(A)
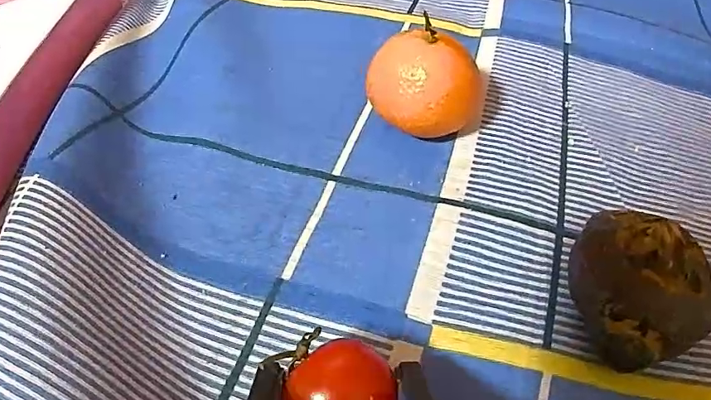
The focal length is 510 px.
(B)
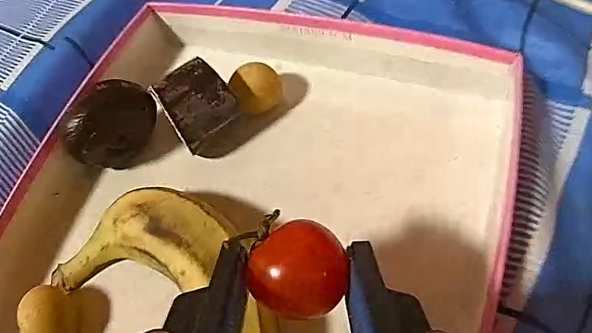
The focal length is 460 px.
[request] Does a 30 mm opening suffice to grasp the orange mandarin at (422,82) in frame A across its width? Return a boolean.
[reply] false
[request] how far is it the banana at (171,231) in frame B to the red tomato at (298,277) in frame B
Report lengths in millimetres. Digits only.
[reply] 65
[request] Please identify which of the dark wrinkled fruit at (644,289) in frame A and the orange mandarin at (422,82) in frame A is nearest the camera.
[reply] dark wrinkled fruit
